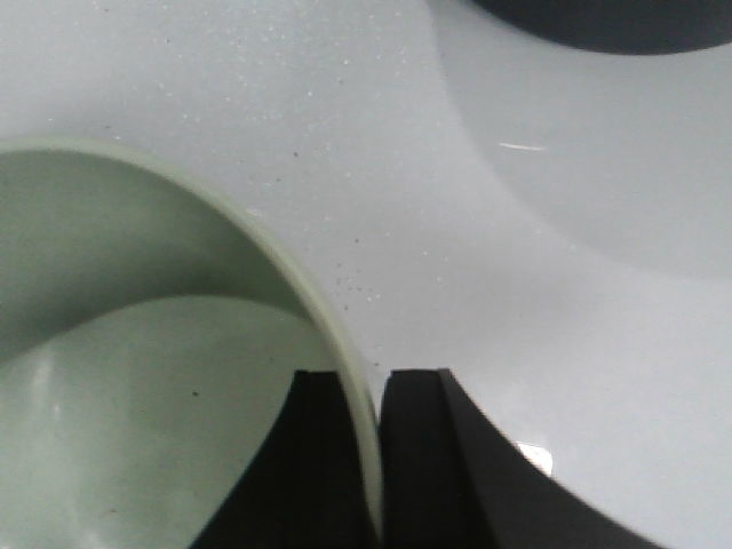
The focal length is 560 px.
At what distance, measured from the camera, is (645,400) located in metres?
0.174

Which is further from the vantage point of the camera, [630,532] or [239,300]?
[239,300]

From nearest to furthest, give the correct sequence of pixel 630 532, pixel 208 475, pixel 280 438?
pixel 630 532 → pixel 280 438 → pixel 208 475

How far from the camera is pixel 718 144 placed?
0.174 meters

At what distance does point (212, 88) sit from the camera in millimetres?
180

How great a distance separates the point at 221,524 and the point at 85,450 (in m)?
0.113

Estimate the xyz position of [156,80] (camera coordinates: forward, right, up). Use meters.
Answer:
(0.181, -0.066, 0.058)

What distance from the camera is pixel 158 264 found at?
0.524 ft

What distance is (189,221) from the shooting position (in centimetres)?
15.4

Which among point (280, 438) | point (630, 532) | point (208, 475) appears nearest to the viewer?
point (630, 532)

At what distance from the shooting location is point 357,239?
178mm

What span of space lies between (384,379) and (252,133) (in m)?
0.088

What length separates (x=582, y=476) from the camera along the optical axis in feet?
0.573

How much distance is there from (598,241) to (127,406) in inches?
5.90

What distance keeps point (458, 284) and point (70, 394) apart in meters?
0.120

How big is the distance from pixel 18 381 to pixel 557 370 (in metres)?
0.160

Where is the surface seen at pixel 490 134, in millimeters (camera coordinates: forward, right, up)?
(177, 40, 40)

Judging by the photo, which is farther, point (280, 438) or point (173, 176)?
point (173, 176)

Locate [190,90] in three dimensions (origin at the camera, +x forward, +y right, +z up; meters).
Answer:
(0.181, -0.055, 0.054)

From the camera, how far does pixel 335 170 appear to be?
179 millimetres

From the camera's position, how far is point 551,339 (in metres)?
0.175

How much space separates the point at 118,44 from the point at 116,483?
13.5 centimetres
